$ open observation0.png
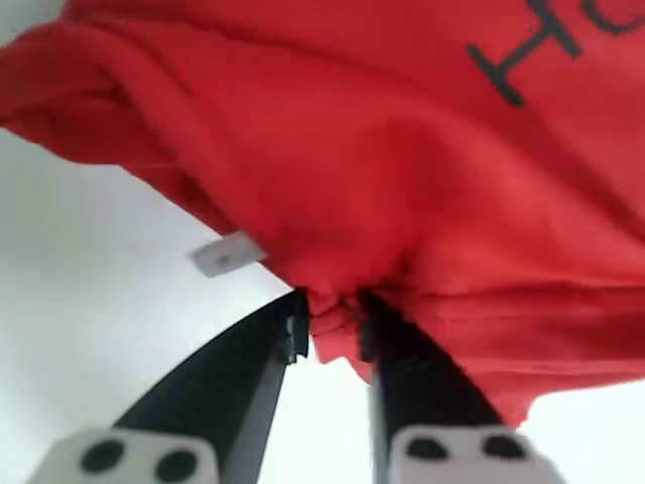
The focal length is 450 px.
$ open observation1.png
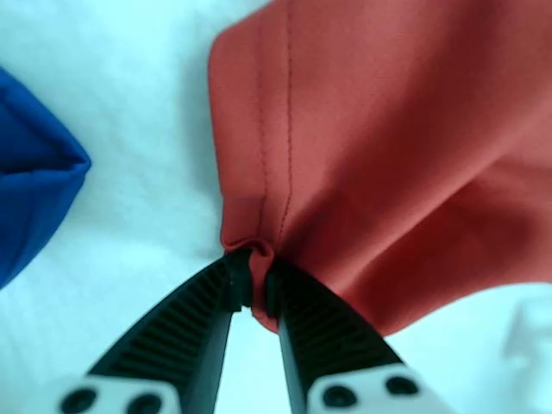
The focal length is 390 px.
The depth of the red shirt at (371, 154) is 11.3cm.
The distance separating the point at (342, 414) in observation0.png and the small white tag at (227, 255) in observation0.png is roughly 7.1cm.
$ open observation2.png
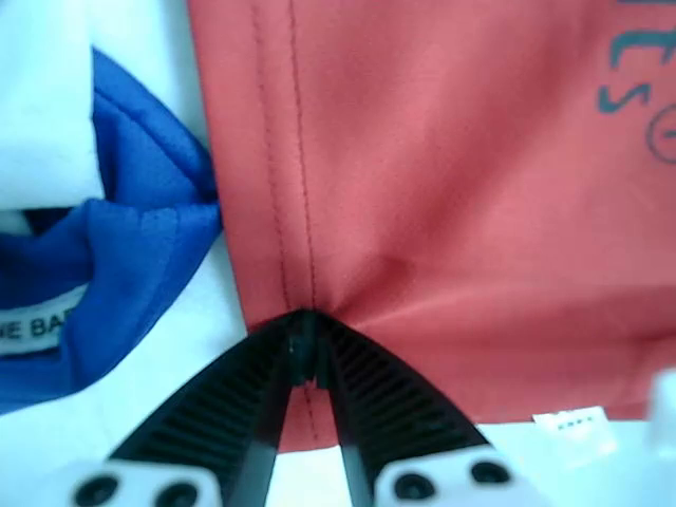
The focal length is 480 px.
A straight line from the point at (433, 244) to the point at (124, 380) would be 9.1cm long.
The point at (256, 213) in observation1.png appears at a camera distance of 11.9cm.
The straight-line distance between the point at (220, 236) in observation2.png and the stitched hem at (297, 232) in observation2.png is 1.8cm.
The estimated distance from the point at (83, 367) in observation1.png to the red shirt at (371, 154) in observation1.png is 13.5cm.
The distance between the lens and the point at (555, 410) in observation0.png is 15.5cm.
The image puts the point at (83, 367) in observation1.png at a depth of 15.3cm.
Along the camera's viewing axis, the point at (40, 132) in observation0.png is 11.4cm out.
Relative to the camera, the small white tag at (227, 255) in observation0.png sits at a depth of 13.1cm.
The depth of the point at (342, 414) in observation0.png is 15.9cm.
